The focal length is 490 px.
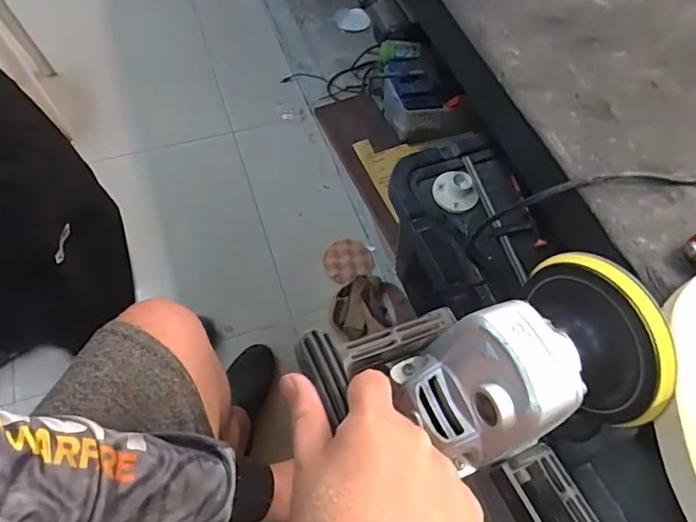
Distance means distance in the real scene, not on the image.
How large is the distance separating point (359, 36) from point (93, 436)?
1.579 metres

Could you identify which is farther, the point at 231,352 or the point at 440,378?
the point at 231,352

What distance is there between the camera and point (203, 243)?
138.1 centimetres

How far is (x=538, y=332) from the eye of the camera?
30.2 centimetres

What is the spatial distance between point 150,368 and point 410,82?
106.8 centimetres

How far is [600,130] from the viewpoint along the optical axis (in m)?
0.438

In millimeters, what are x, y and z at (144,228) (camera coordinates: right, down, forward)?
(-560, -91, 1345)

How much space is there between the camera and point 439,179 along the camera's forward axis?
34.74 inches

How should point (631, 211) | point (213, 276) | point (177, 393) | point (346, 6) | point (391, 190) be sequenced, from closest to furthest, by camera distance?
point (631, 211) < point (177, 393) < point (391, 190) < point (213, 276) < point (346, 6)

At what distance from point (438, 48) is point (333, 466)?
1327 mm

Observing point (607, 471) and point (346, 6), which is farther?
point (346, 6)

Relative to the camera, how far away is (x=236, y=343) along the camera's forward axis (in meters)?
1.102

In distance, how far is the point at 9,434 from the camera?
356 mm

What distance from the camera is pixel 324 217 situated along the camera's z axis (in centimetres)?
128.3

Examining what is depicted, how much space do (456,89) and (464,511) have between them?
120.2cm

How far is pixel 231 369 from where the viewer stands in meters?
1.062

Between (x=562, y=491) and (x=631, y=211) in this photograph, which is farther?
(x=631, y=211)

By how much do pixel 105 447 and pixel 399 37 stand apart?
1410 mm

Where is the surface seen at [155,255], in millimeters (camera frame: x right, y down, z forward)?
(-534, -15, 1354)

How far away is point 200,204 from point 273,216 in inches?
9.45

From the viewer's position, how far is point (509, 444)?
11.52 inches

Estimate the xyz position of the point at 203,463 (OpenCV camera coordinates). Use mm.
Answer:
(-132, 186, 447)

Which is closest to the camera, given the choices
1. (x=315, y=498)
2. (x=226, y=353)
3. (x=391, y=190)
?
(x=315, y=498)
